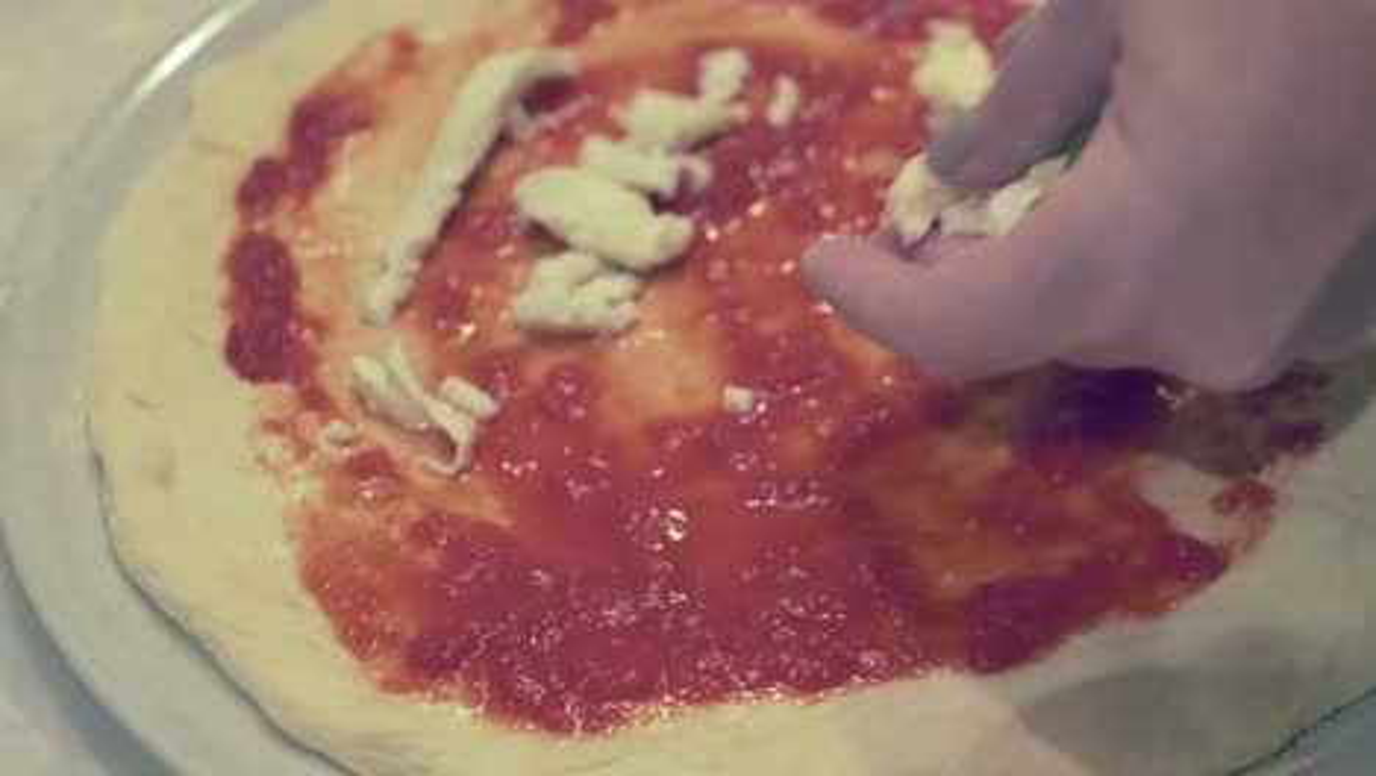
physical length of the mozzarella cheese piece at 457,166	6.8 cm
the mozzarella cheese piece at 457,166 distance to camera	55.0 cm
